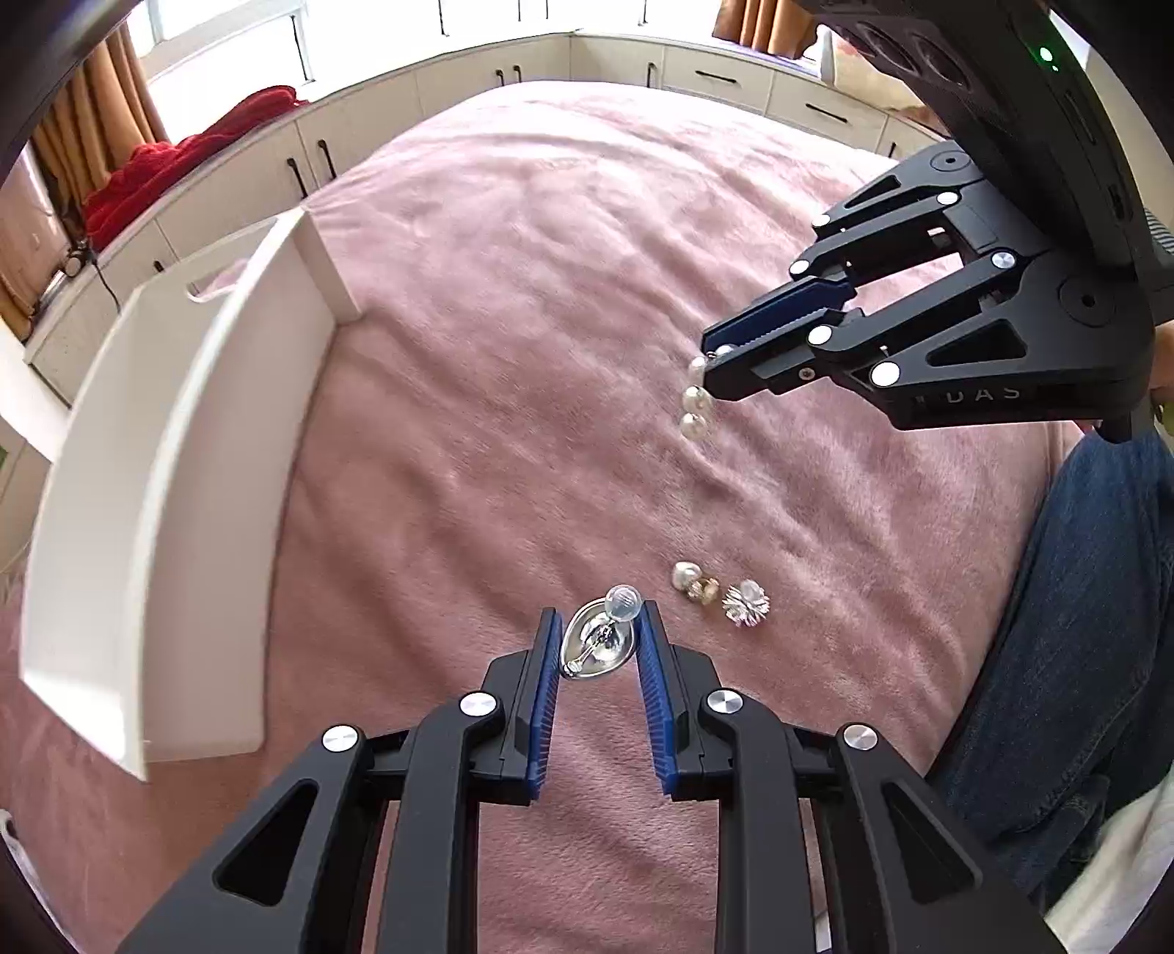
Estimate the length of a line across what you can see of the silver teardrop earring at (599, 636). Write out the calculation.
Real span: about 2.3 cm
Endpoints: (591, 678), (608, 592)
Span in the image = sqrt((608 - 591)^2 + (678 - 592)^2) = 88 px
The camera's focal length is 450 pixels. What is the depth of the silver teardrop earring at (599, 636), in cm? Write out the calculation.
Distance = focal length * real span / span in the image = 450 * 2.3 / 88 = 11.8 cm
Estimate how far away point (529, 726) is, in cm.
7.7
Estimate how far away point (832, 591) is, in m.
0.192
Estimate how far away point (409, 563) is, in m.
0.201
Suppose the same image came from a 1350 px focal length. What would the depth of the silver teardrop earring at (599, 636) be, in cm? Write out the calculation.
Distance = focal length * real span / span in the image = 1350 * 2.3 / 88 = 35.3 cm
